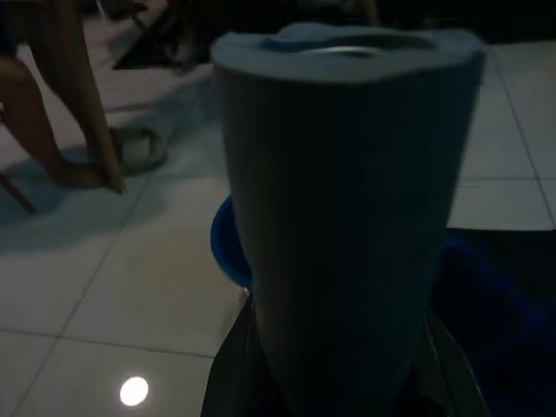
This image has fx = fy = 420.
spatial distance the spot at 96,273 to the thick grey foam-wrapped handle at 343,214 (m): 1.112
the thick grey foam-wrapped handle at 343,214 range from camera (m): 0.063
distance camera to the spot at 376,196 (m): 0.062
